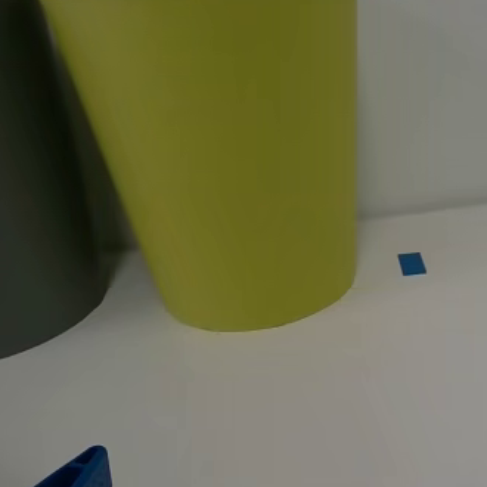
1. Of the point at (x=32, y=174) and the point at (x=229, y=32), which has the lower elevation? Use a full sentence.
Of the point at (x=32, y=174) and the point at (x=229, y=32), the point at (x=32, y=174) is lower.
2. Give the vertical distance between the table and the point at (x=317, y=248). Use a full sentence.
Measured up from the table, the point at (x=317, y=248) is at 5.0 cm.
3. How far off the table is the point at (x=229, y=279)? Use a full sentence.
The point at (x=229, y=279) is 4.3 cm above the table.
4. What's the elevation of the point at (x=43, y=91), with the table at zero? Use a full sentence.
Relative to the table, the height of the point at (x=43, y=91) is 16.6 cm.
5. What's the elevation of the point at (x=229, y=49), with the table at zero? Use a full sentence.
The point at (x=229, y=49) is 18.5 cm above the table.
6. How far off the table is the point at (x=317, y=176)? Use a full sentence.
The point at (x=317, y=176) is 10.1 cm above the table.
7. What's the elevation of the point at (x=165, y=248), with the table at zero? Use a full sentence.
Measured up from the table, the point at (x=165, y=248) is at 6.5 cm.
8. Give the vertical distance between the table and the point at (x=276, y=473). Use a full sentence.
Relative to the table, the height of the point at (x=276, y=473) is 0.0 cm.
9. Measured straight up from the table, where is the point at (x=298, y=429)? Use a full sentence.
Relative to the table, the height of the point at (x=298, y=429) is 0.0 cm.
